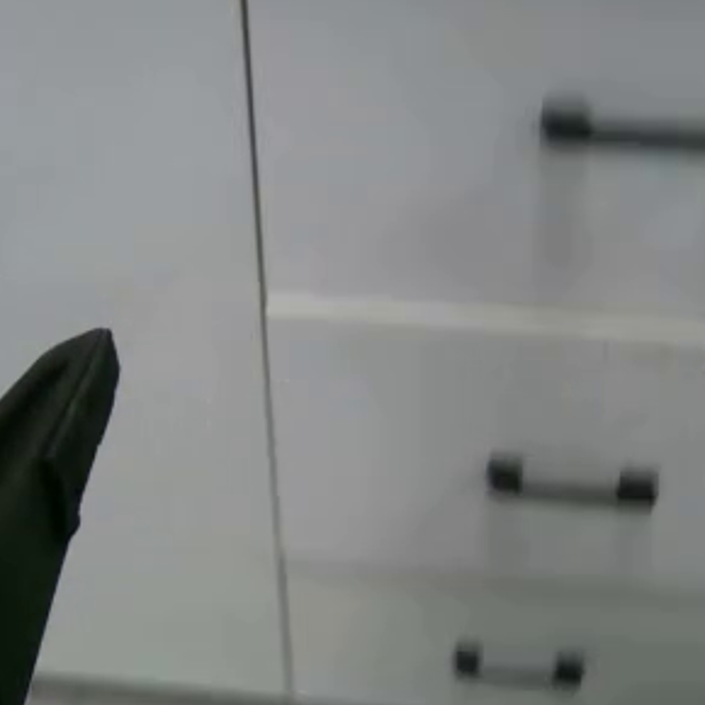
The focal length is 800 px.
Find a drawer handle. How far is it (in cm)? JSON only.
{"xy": [635, 489], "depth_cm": 48.2}
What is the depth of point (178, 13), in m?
0.342
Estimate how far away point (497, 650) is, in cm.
61.8
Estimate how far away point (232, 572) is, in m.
0.576
